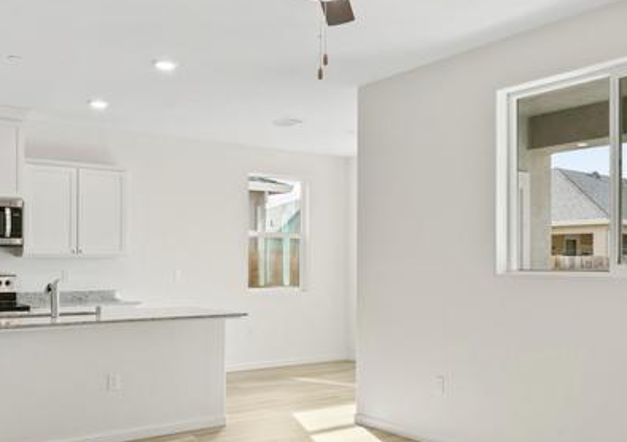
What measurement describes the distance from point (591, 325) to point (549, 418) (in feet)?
2.04

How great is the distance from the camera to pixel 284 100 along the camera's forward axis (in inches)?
246

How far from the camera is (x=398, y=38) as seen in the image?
4.49 m

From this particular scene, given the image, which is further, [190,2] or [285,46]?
[285,46]

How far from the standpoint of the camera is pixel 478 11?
13.1ft

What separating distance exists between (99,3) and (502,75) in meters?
2.33

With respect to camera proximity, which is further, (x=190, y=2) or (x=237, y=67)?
(x=237, y=67)

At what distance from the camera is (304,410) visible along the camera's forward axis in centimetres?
599

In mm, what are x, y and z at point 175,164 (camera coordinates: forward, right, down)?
(7999, -1430, -581)

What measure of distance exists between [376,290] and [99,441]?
2175mm

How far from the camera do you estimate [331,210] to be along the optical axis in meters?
9.19

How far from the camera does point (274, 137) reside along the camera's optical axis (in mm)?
7993

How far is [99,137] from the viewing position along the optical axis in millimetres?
7538

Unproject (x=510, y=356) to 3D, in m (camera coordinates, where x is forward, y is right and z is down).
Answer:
(4.32, 1.20, 0.83)

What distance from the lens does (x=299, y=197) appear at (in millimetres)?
9045

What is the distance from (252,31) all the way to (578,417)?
2899 millimetres

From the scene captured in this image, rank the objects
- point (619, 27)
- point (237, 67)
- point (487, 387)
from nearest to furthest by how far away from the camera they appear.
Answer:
point (619, 27), point (487, 387), point (237, 67)

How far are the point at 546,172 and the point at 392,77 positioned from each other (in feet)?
4.84

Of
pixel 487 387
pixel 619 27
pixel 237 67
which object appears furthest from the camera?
pixel 237 67

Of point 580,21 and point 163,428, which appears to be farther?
point 163,428

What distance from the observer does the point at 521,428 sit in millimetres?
4209

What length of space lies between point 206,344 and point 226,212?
302 centimetres

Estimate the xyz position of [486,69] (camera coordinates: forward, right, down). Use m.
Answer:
(4.58, 1.09, -0.94)
